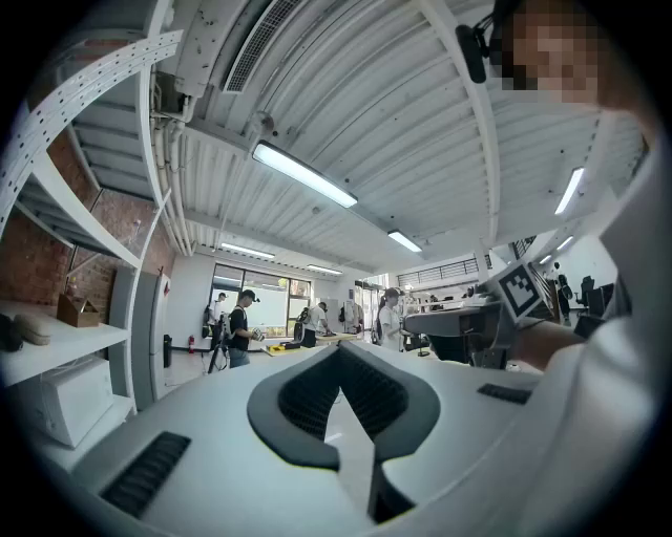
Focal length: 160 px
Give me the depth of the spot at pixel (331, 145).
a) 2.2 ft
b) 10.1 ft
c) 21.7 ft
d) 4.7 ft
-> d)
How far is the spot at pixel (416, 209) from where the picture was taken?
a) 7.8 ft
b) 3.7 ft
c) 1.7 ft
d) 0.8 ft
-> a)
Tell me which of the spot at pixel (253, 187) and the spot at pixel (209, 269) sits nearer to the lens.
a) the spot at pixel (209, 269)
b) the spot at pixel (253, 187)
-> b)
Kindly provide the distance between the spot at pixel (253, 187) and the spot at pixel (416, 209).
a) 14.0 ft
b) 8.3 ft
-> b)
